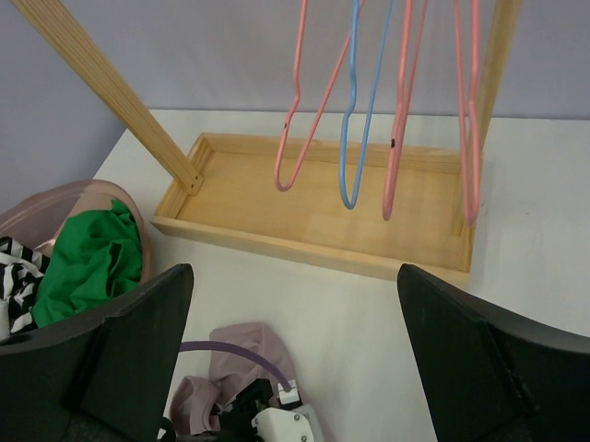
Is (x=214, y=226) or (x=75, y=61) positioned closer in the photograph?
(x=75, y=61)

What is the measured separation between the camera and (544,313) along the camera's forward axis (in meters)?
0.49

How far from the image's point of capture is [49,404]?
0.209ft

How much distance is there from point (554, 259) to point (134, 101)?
69.4 centimetres

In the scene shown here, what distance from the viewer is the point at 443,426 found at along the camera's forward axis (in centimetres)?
10.4

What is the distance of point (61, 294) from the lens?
1.929ft

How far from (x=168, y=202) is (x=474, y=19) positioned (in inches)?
24.17

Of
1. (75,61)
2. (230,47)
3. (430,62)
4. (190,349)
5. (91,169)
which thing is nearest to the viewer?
(75,61)

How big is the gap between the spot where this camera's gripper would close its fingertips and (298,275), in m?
0.47

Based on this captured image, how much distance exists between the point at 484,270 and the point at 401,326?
0.15m

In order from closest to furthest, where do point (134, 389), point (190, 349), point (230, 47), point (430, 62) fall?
point (134, 389)
point (190, 349)
point (430, 62)
point (230, 47)

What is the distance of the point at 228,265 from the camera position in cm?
66.1

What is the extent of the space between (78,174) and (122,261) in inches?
17.95

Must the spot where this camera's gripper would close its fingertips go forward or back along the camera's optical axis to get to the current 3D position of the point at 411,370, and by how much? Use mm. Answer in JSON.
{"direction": "forward", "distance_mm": 349}

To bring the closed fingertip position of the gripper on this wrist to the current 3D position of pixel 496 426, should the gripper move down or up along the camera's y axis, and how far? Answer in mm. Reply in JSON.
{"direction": "down", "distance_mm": 24}

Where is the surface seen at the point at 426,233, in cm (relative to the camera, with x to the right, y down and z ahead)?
(21.0, 1.4, 59.5)

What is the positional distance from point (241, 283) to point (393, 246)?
269 millimetres

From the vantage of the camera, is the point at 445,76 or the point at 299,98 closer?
the point at 445,76

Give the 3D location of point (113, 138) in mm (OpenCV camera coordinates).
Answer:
(-509, -238, 987)

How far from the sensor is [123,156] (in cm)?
90.9

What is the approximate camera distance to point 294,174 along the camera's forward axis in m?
0.71

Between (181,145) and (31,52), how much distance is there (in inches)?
13.84

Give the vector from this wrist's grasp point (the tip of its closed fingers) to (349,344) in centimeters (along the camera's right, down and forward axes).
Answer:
(7.8, 15.9, 38.7)

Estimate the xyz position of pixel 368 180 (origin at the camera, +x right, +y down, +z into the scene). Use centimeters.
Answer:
(13.0, -8.4, 67.8)

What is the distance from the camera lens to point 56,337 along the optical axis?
2.97 inches

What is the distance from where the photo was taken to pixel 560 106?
0.63m

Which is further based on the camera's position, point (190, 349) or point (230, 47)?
point (230, 47)
